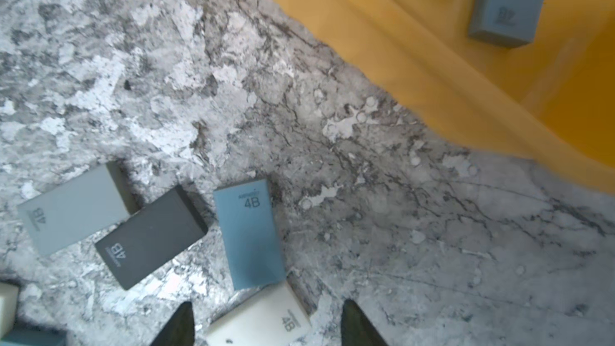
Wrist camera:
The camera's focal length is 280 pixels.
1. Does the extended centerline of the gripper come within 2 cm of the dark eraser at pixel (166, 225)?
no
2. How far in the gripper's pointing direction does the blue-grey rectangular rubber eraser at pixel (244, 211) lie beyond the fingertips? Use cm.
4.1 cm
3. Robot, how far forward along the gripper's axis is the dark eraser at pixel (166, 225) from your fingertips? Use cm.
3.8 cm
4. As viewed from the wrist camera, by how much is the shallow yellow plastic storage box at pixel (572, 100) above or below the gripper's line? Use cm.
up by 5.5 cm
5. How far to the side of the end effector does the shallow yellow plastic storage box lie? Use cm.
right by 13.0 cm
